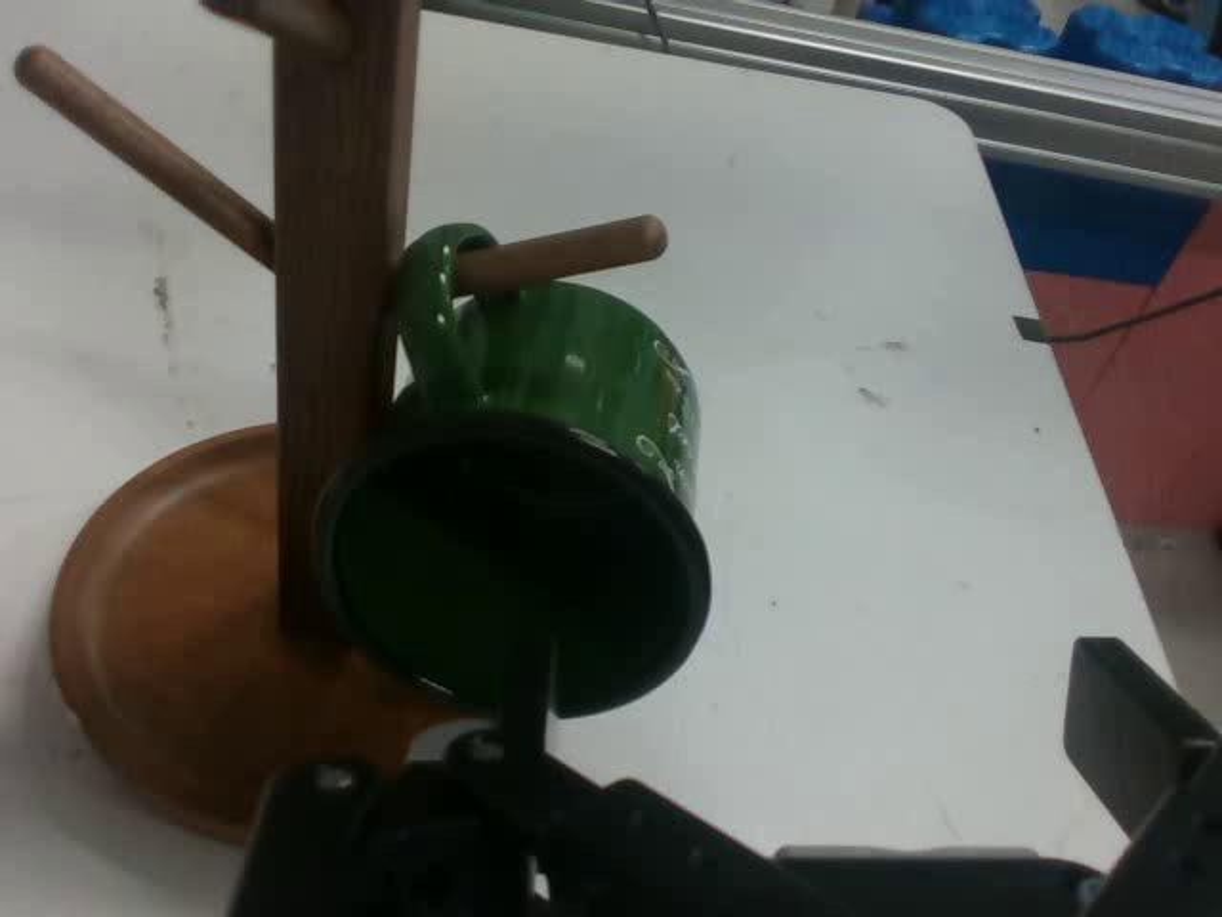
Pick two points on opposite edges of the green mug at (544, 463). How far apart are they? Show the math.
Real size ~ 10.7 cm
Endpoints: (465, 703), (601, 293)
Apparent size = sqrt((601 - 465)**2 + (703 - 293)**2) = 432 px
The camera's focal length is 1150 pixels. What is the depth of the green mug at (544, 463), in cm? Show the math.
Depth = focal length * real size / apparent size = 1150 * 10.7 / 432 = 28.5 cm
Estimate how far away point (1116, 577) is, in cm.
43.5
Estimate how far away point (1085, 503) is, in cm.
46.1
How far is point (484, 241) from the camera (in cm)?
26.8
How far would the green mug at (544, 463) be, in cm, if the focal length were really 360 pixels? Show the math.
Depth = focal length * real size / apparent size = 360 * 10.7 / 432 = 8.9 cm
